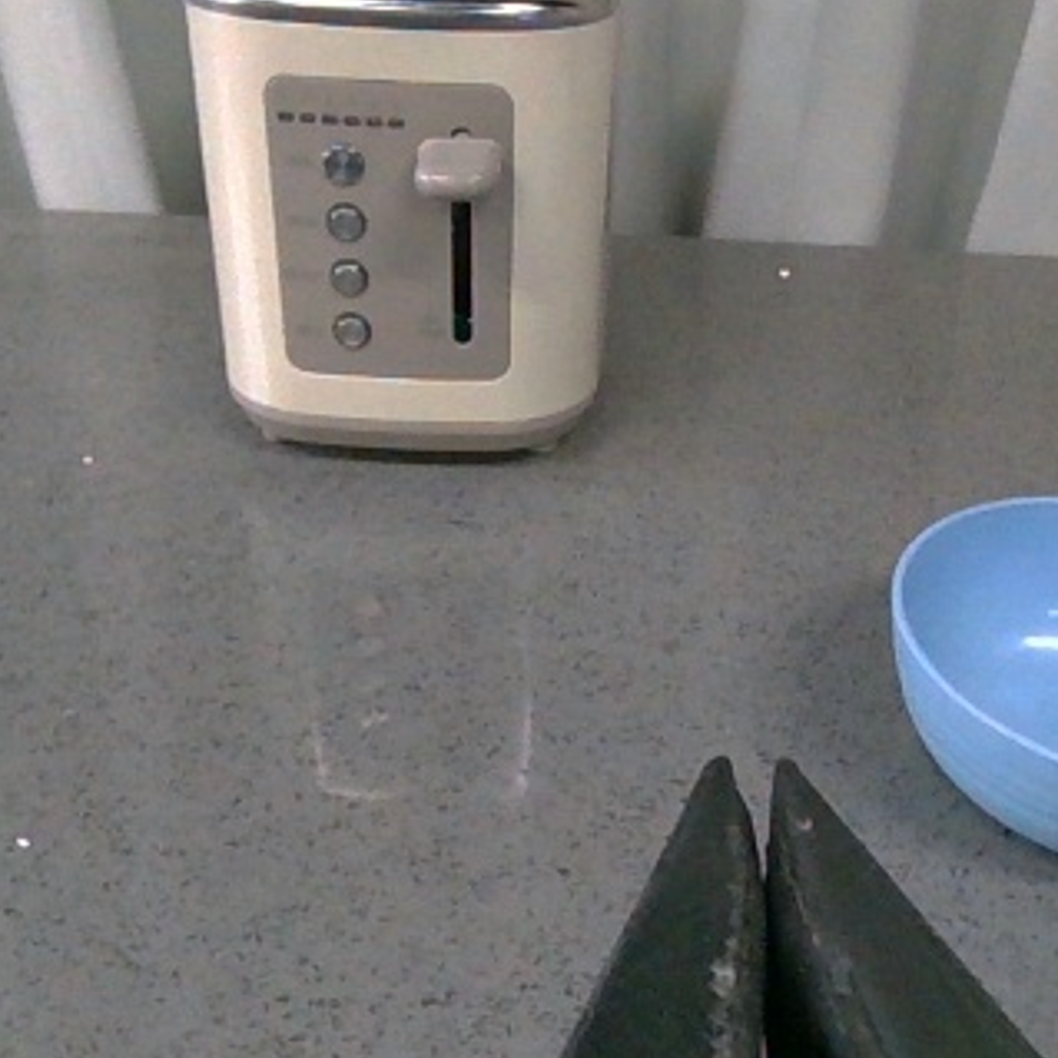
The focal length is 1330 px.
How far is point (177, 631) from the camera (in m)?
0.430
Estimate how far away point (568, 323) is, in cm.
49.6
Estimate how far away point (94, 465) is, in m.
0.519
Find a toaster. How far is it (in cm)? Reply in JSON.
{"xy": [399, 54], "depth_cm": 42.9}
